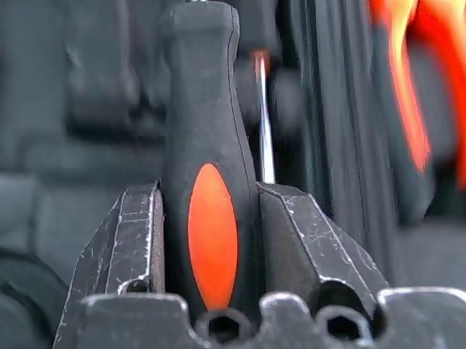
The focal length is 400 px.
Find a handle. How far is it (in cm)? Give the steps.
Pixel: (208, 183)
Opposite edges: (166, 160), (250, 156)
Apparent span = √((250 - 166)² + (160 - 156)²) = 84 px
Physical span ≈ 1.9 cm
Depth = focal length × physical span / apparent span = 400 × 1.9 / 84 = 9.0 cm
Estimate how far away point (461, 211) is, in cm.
13.5
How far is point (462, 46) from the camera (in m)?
0.148
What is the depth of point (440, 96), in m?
0.147
